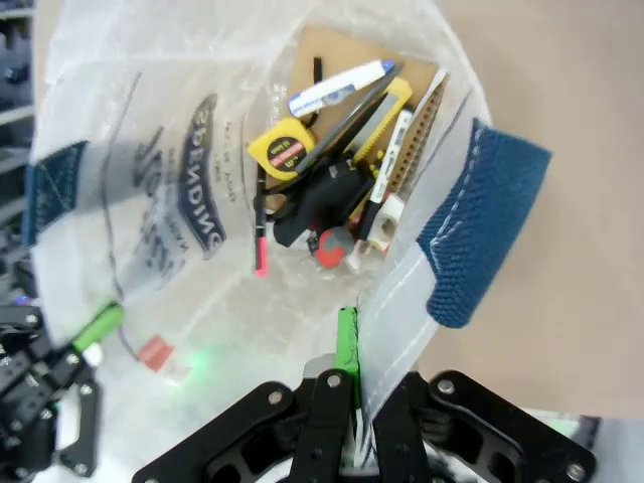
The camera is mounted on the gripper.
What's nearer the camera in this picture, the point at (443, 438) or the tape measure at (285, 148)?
The point at (443, 438).

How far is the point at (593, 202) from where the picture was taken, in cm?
30.4 cm.

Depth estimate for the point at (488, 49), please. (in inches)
11.1 in.

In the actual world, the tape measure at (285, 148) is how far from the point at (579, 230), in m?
0.317 m.

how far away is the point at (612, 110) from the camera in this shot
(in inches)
10.2 in.

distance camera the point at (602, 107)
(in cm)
26.3 cm.

